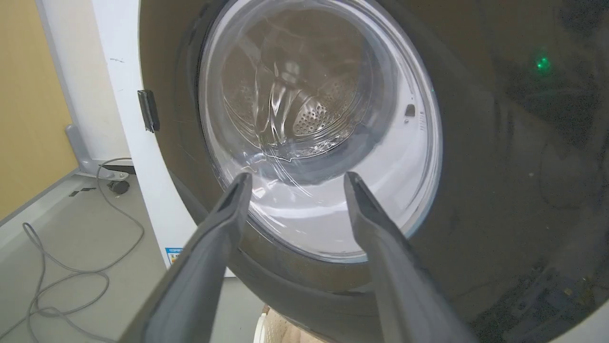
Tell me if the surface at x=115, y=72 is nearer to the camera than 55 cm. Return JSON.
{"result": true}
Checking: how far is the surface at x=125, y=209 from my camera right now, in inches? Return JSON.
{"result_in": 32.8}
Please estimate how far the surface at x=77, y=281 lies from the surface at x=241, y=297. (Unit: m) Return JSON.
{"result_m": 0.444}
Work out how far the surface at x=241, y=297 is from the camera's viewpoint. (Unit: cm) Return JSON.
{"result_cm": 58.2}
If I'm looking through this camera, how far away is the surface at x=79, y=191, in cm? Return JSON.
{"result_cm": 90.7}
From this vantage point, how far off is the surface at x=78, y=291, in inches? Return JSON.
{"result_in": 22.2}
